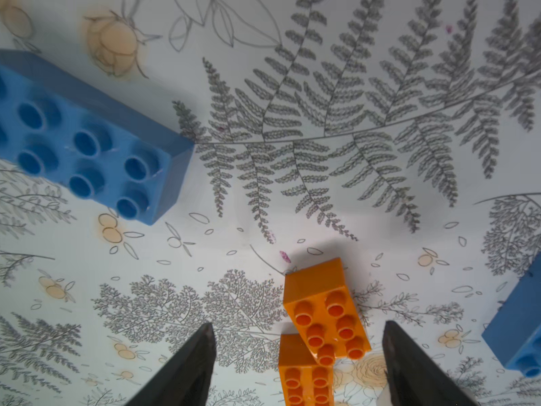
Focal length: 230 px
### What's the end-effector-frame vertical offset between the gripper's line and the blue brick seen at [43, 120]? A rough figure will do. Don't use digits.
Up: eight centimetres.

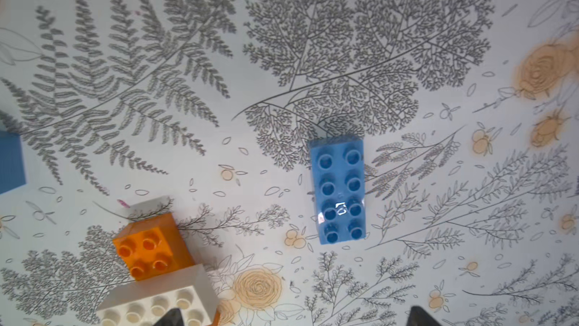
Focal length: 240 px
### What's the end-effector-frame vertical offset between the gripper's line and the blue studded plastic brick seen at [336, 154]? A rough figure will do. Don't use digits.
Up: four centimetres.

